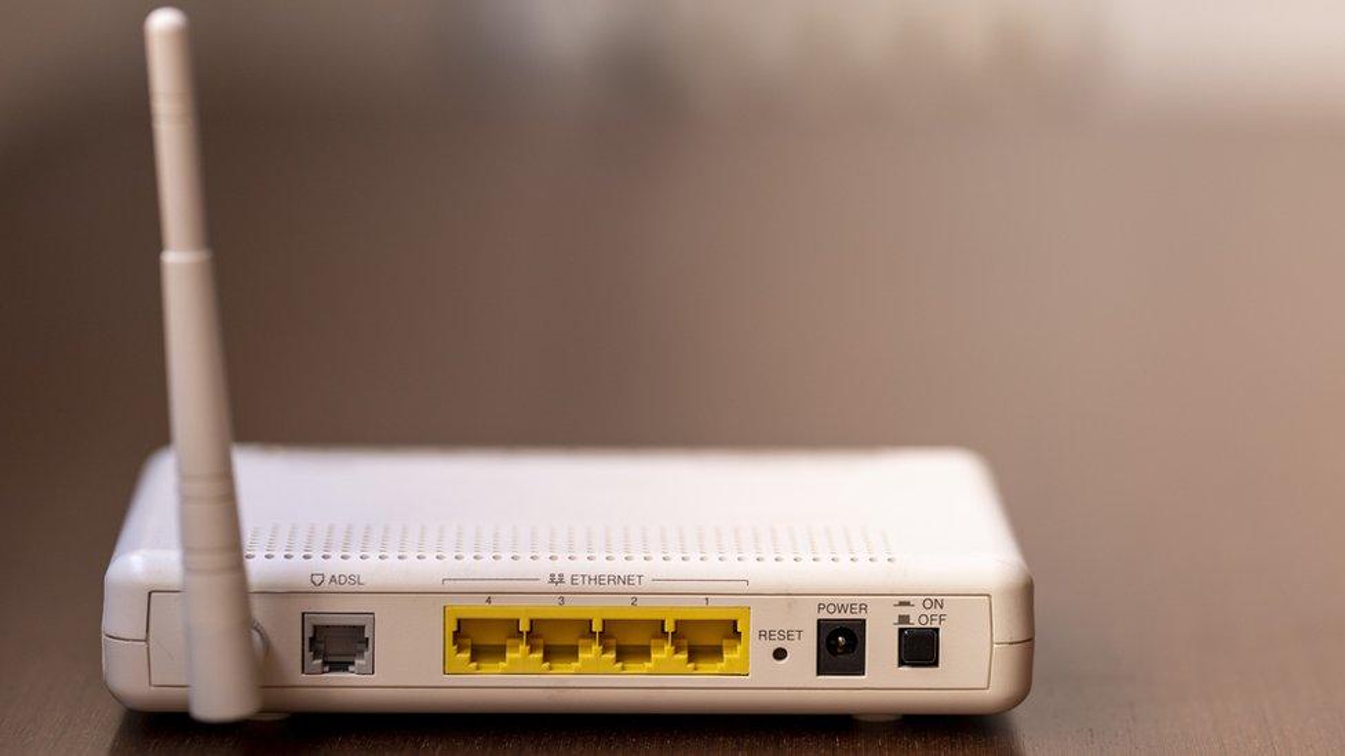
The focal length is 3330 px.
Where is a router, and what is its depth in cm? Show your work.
Location: (536, 559)
Edges: (137, 490), (1032, 642)
Size in pixels = √((1032 - 137)² + (642 - 490)²) = 908 px
True size ≈ 17.7 cm
Distance from the camera = focal length × true size / size in pixels = 3330 × 17.7 / 908 = 64.9 cm
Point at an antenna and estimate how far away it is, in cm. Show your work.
Location: (200, 394)
Edges: (161, 8), (228, 719)
Size in pixels = √((228 - 161)² + (719 - 8)²) = 714 px
True size ≈ 13.1 cm
Distance from the camera = focal length × true size / size in pixels = 3330 × 13.1 / 714 = 61.1 cm
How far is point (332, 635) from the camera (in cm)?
64.6
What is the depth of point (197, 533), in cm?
61.9
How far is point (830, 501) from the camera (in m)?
0.690
